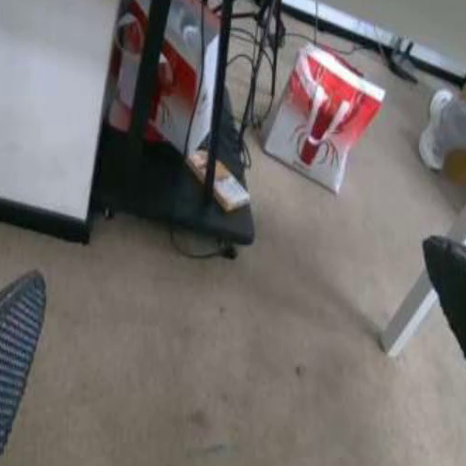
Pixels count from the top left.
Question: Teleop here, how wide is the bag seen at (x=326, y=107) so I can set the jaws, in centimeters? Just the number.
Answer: 27

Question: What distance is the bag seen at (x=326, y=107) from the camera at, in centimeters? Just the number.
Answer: 143

